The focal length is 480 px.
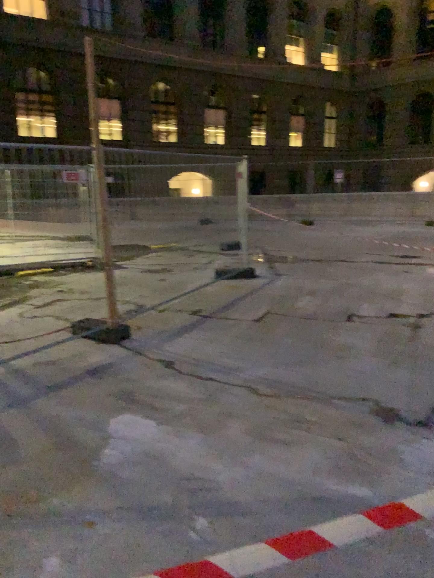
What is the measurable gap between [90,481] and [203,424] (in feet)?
2.83

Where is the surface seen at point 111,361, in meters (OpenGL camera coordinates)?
(-0.96, -0.72, -4.37)

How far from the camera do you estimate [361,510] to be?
7.67 ft

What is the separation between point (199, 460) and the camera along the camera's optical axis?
2812 millimetres

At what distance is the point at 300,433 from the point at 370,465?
507 millimetres

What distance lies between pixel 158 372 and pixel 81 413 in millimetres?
854

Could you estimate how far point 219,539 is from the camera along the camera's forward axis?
2.18 meters

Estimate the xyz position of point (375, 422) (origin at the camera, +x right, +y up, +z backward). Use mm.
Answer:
(1055, -926, -3182)

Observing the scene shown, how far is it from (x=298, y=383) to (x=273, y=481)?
1.33 meters

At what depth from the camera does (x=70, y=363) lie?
14.2 feet

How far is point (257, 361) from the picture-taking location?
14.2 ft

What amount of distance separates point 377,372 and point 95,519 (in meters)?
2.56

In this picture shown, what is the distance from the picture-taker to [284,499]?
2.44m

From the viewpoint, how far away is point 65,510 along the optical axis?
241 cm

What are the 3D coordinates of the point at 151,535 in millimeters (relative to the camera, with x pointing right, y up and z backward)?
(-299, -1168, -2219)

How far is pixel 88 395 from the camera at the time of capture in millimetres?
3723

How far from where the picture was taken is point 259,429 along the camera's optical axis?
10.4 ft
